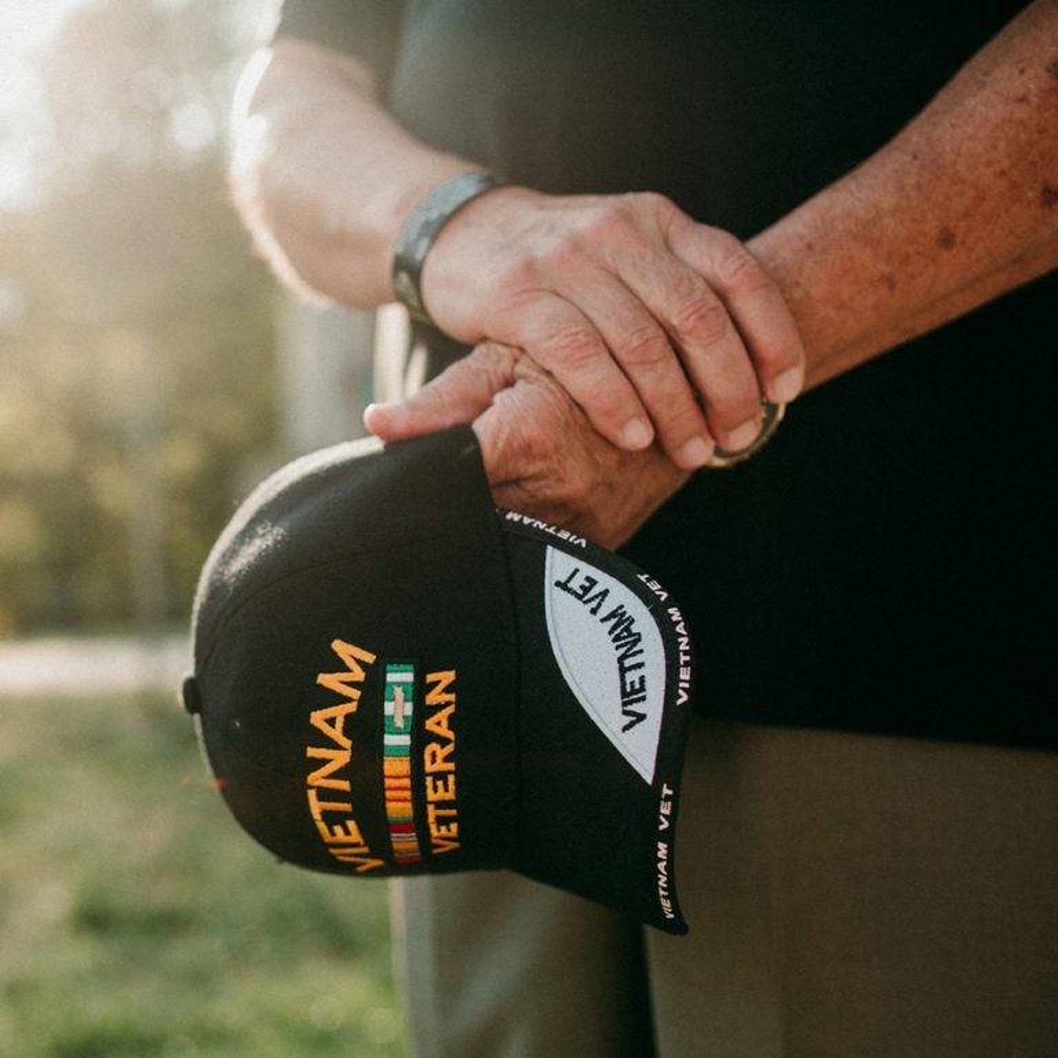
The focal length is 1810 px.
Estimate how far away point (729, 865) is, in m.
0.82
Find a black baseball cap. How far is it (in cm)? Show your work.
Location: (440, 683)
Opposite edges: (212, 551), (675, 816)
Apparent span = sqrt((675 - 212)**2 + (816 - 551)**2) = 533 px
Real span ~ 21.0 cm
Depth = focal length * real span / apparent span = 1810 * 21.0 / 533 = 71.3 cm
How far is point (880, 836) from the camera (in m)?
0.79
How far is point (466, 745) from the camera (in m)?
0.71
